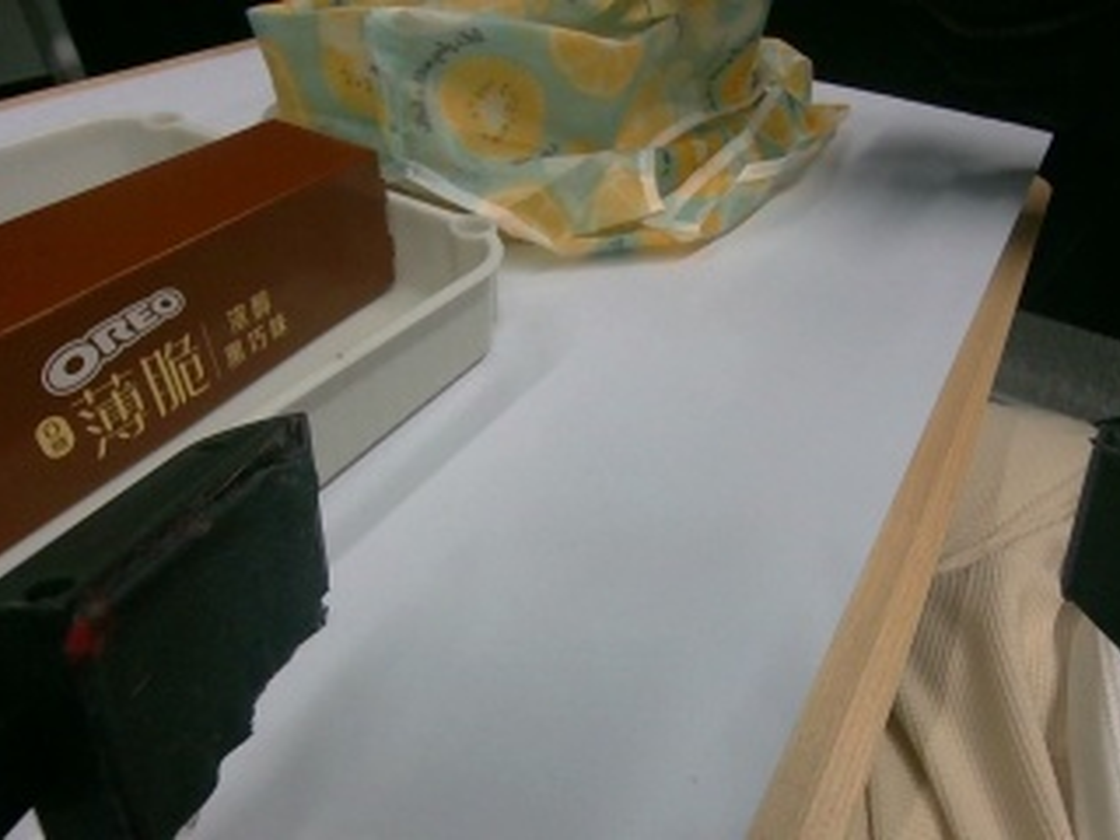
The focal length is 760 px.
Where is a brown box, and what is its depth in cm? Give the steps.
Location: (78, 323)
Opposite edges: (13, 220), (162, 441)
Size in pixels = √((162 - 13)² + (441 - 220)²) = 267 px
True size ≈ 7.1 cm
Depth = focal length · true size / size in pixels = 760 · 7.1 / 267 = 20.2 cm
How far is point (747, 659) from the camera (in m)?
0.185
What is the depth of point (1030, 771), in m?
0.212
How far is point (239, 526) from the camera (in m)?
0.074
